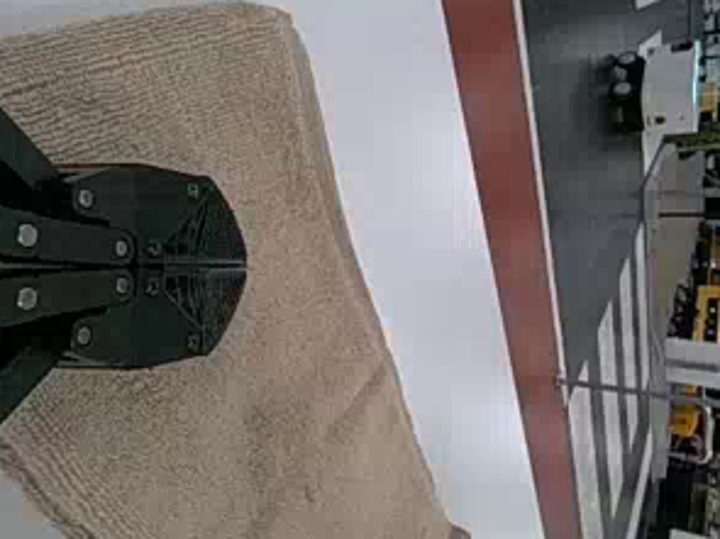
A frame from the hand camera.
Operator: is the point at (696, 479) more distant from the lens than the point at (552, 508)
Yes or no?
Robot: yes
Operator: Tell me the distance between the camera and the point at (630, 262).
Robot: 5.44 m
Operator: Pick the farther one: the point at (504, 191) or the point at (628, 457).
Robot: the point at (628, 457)
